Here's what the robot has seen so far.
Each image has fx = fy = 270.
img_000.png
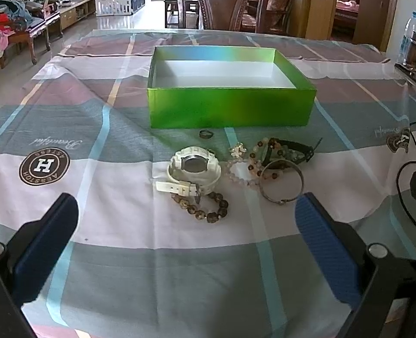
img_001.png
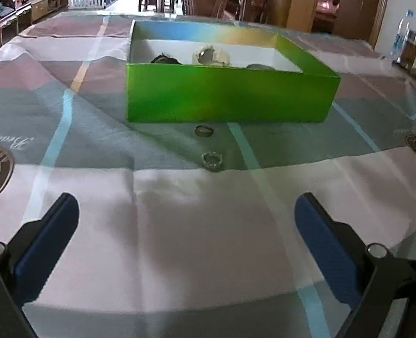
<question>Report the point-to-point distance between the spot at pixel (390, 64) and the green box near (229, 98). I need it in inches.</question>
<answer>29.4 inches.</answer>
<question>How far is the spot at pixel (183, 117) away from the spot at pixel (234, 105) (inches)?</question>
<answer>2.4 inches.</answer>
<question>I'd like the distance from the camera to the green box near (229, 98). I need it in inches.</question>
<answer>11.6 inches.</answer>
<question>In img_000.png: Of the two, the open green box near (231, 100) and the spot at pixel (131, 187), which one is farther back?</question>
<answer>The open green box near (231, 100).</answer>
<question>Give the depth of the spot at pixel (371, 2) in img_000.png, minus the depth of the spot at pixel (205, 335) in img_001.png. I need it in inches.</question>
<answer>89.1 inches.</answer>
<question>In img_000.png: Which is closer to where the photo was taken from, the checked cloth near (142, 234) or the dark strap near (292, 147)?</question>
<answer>The checked cloth.</answer>
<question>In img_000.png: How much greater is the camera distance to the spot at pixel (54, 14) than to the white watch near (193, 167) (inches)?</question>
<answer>94.8 inches.</answer>
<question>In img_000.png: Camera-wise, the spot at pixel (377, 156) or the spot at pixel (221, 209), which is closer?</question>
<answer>The spot at pixel (221, 209).</answer>
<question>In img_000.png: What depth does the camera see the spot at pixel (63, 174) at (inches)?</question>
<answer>12.8 inches.</answer>
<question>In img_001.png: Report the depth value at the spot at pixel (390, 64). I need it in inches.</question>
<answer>26.9 inches.</answer>
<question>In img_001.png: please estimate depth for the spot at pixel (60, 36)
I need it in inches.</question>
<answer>19.2 inches.</answer>
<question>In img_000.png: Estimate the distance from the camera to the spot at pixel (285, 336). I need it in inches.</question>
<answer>8.1 inches.</answer>
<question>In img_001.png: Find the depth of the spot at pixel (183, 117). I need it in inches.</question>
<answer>11.8 inches.</answer>
